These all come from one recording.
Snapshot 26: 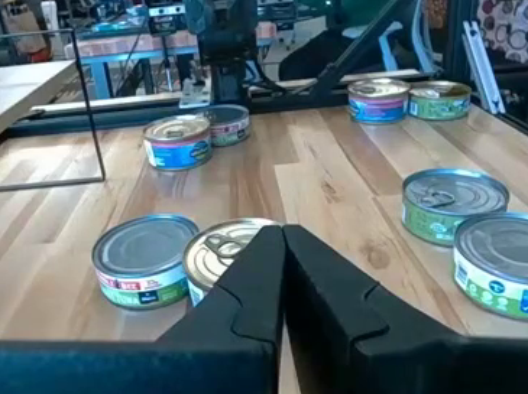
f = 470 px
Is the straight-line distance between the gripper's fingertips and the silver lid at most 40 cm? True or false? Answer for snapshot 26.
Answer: true
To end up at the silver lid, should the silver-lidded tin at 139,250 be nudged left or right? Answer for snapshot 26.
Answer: right
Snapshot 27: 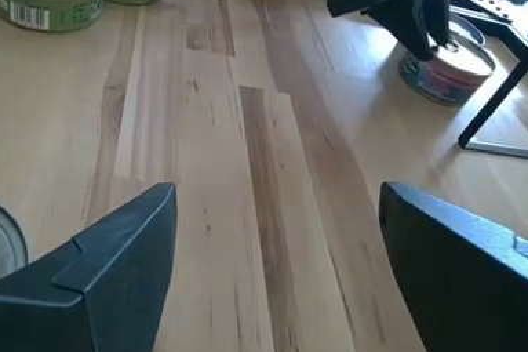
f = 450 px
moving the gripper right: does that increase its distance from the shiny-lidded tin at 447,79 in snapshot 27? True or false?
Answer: false
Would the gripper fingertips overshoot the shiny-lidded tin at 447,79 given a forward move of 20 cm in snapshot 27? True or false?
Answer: false
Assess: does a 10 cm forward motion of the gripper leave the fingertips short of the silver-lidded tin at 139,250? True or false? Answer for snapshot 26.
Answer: true
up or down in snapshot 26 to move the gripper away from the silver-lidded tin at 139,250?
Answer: up
